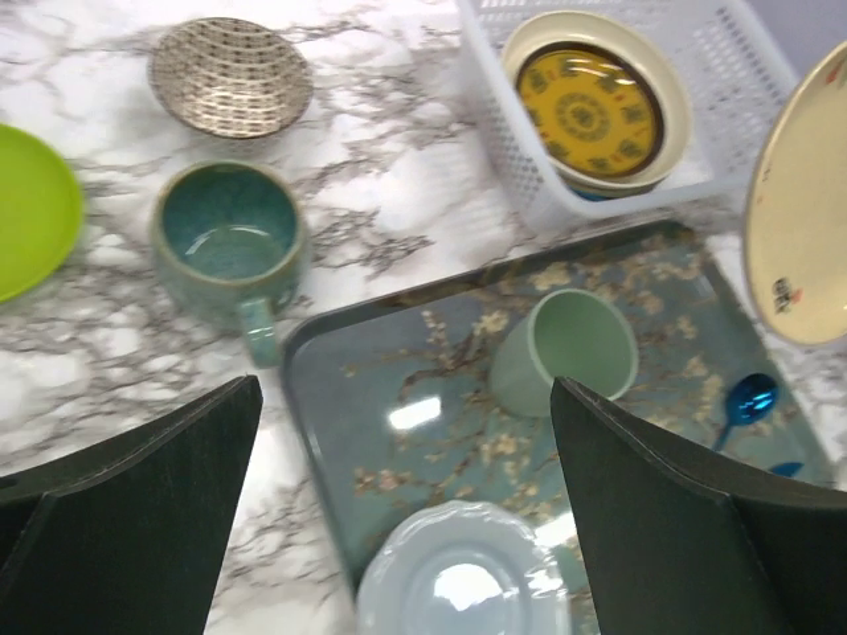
**Question:** Shifting the gripper to the camera's right: is that moving closer to the dark teal mug?
**Answer:** no

**Question:** Would the dark teal mug mostly fit inside a crop of the image's left half?
**Answer:** yes

